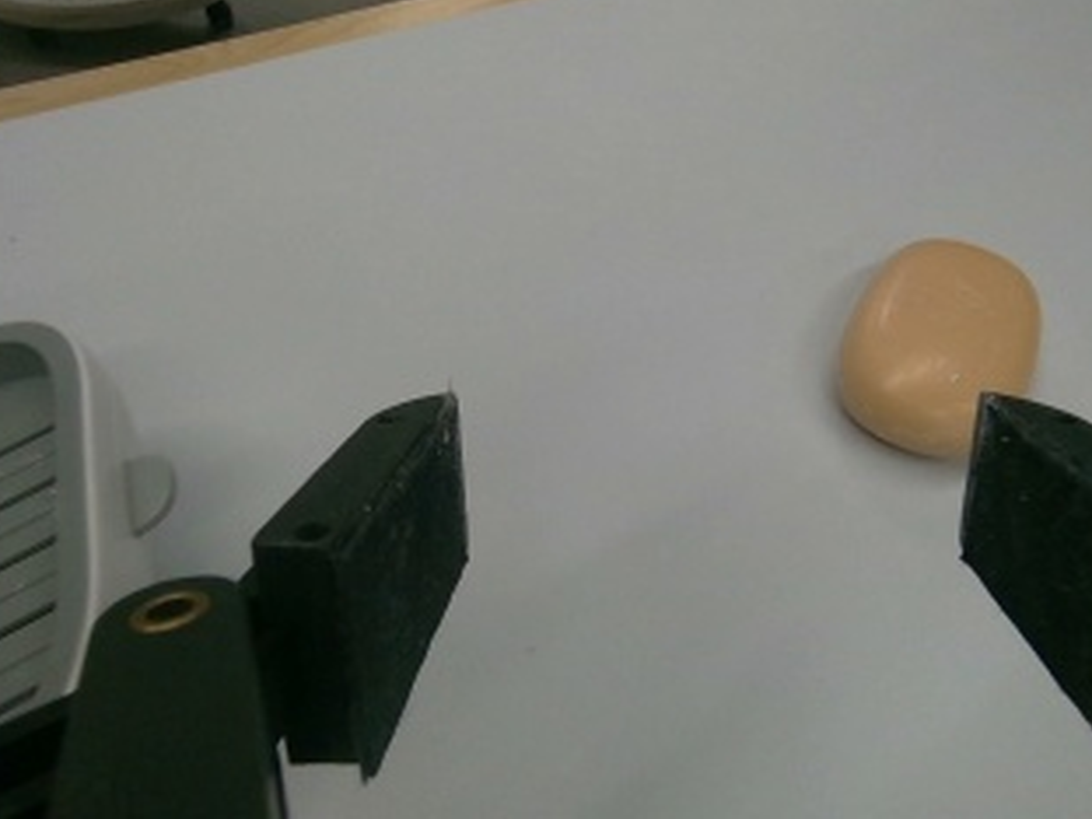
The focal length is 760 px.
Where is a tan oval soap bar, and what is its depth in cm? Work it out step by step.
Location: (946, 320)
Edge pixels: (850, 317), (1029, 377)
Apparent size = sqrt((1029 - 850)**2 + (377 - 317)**2) = 189 px
True size ~ 5.7 cm
Distance from the camera = focal length * true size / apparent size = 760 * 5.7 / 189 = 22.9 cm
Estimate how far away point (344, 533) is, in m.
0.069
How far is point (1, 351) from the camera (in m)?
0.183
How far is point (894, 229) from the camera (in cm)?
30.6
